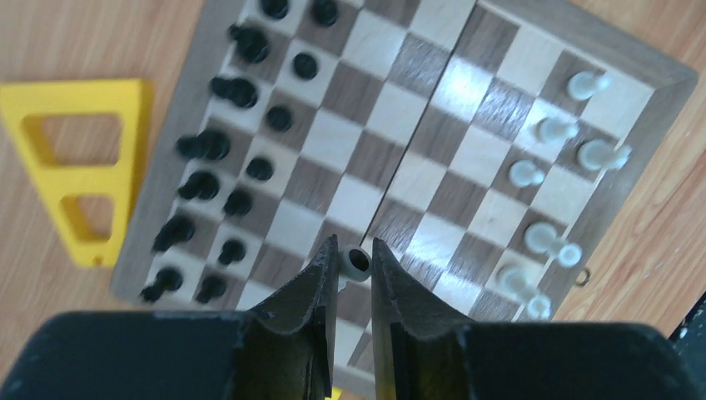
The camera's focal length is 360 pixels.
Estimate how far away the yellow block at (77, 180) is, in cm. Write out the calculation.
Real size ~ 12.5 cm
Opposite edges: (75, 80), (79, 265)
Size in pixels = sqrt((79 - 75)**2 + (265 - 80)**2) = 185 px
Distance = focal length * real size / size in pixels = 360 * 12.5 / 185 = 24.3 cm
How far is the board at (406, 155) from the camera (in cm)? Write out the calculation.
Real size ~ 30.8 cm
Opposite edges: (156, 145), (645, 165)
Size in pixels = sqrt((645 - 156)**2 + (165 - 145)**2) = 489 px
Distance = focal length * real size / size in pixels = 360 * 30.8 / 489 = 22.7 cm
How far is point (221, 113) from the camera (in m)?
0.22
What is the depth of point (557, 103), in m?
0.22
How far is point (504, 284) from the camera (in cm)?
23.3
